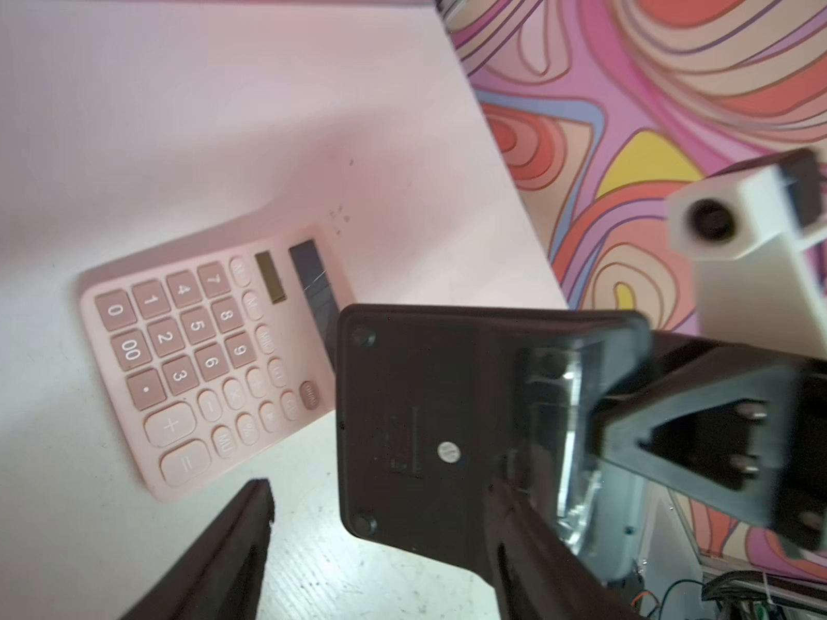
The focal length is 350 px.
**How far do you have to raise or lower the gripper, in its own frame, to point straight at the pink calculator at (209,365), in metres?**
You'd move 0.033 m down.

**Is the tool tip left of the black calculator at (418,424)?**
Yep.

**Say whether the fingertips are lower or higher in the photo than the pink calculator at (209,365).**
The fingertips are lower in the photo.

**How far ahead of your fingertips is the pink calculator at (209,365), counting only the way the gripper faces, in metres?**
0.104 m forward.

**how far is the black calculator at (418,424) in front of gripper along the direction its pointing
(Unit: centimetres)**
Close to 6.4 cm.

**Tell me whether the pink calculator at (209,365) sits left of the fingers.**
Yep.

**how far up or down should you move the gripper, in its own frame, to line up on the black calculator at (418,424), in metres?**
Move 0.037 m down.

